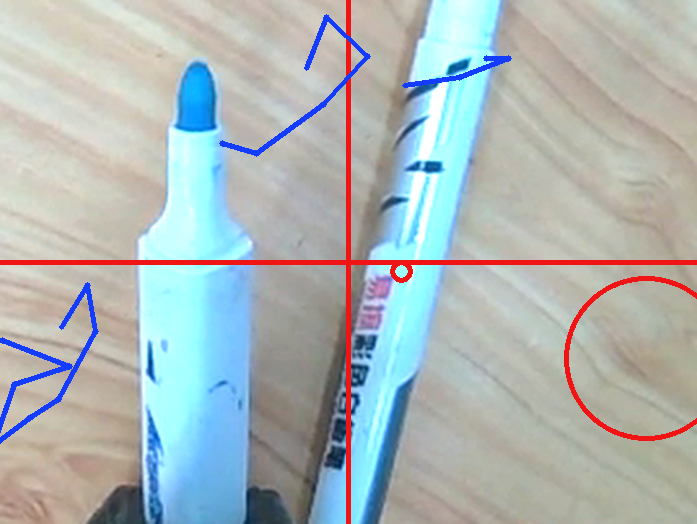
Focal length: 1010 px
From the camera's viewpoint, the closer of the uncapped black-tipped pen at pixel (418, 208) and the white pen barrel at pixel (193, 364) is the white pen barrel.
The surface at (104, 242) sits 13.6cm from the camera.
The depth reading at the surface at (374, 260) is 14.1cm.
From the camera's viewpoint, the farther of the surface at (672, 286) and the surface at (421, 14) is the surface at (672, 286).
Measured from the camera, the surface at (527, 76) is 14.6cm away.
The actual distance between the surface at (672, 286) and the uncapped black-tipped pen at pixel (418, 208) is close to 4.9cm.
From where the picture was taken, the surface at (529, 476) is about 16.5cm away.
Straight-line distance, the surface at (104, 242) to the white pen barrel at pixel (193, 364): 3.3cm.
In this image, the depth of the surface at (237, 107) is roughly 13.6cm.
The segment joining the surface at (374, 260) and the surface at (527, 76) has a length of 3.3cm.
